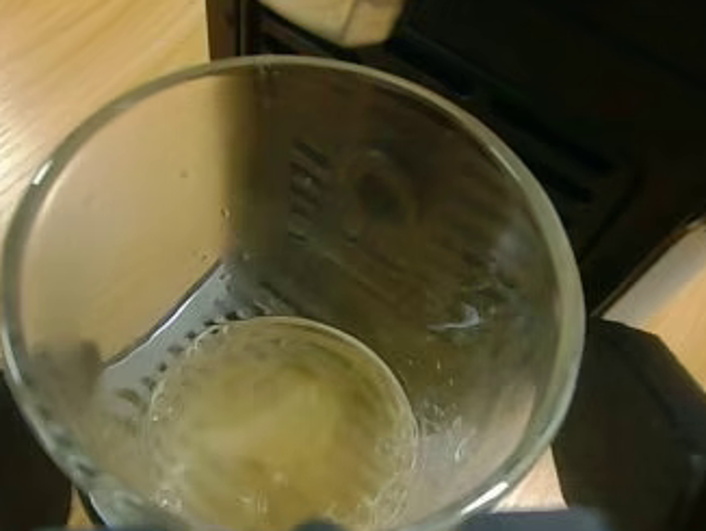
Input: How far from the camera would you say the spot at pixel column 577, row 180 is? A rough figure will do. Tell me briefly.
Output: Maybe 10 cm.
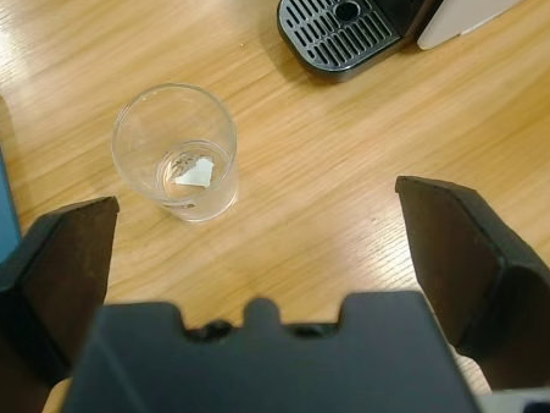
Input: How far from the camera would you say the spot at pixel column 9, row 81 is? A rough figure will do. Tell me briefly.
Output: Maybe 29 cm.
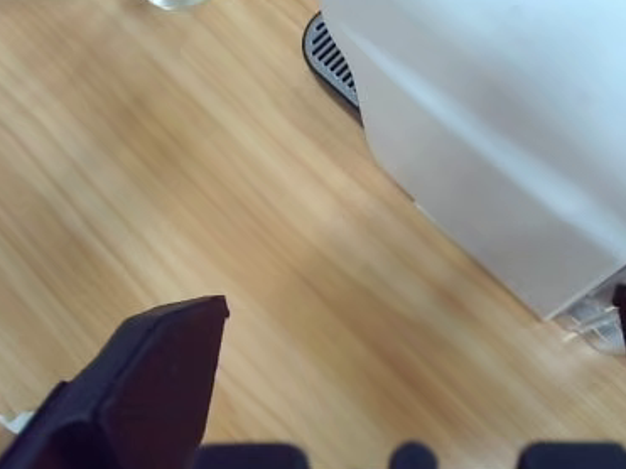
Input: How far from the camera would you say the white coffee machine at column 566, row 85 is? A rough figure will do. Tell me briefly.
Output: Maybe 16 cm.
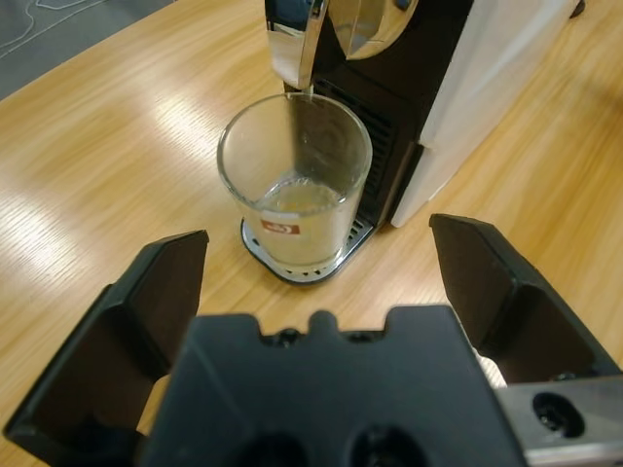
Input: How far from the camera would you say the drip tray at column 304, row 276 is? A rough figure will do. Tell me briefly.
Output: Maybe 20 cm.
